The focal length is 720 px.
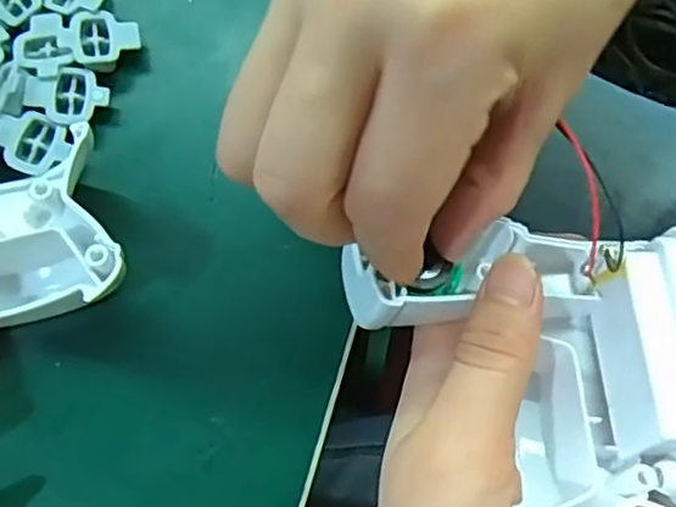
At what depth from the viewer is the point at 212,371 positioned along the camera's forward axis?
0.775ft

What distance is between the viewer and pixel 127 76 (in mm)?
261

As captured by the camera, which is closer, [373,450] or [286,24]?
[286,24]

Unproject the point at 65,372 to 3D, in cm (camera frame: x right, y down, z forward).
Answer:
(-8.9, 3.9, 23.3)

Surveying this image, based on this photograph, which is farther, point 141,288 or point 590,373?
point 141,288

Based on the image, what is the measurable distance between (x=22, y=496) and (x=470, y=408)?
0.143m

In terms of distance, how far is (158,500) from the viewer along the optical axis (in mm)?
225

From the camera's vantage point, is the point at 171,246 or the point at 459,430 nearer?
the point at 459,430

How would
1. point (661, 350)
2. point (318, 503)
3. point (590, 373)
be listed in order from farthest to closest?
1. point (318, 503)
2. point (590, 373)
3. point (661, 350)

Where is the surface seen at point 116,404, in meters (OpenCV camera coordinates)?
(-0.071, 0.048, 0.231)

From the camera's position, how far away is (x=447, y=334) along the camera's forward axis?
223 mm

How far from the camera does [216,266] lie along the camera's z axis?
248 millimetres

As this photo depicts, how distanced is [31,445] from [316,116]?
5.86 inches

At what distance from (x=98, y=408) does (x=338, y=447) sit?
0.223 meters

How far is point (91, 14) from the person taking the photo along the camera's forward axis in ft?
0.843

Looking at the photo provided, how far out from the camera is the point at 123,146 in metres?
0.256

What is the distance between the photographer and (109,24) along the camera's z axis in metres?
0.257

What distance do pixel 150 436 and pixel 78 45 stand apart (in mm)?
138

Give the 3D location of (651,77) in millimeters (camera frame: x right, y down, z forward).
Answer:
(481, -271, 1104)

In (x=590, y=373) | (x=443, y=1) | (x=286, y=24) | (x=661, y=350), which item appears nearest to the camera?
(x=443, y=1)

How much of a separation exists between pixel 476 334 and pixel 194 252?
10.6 centimetres

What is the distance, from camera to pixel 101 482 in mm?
226
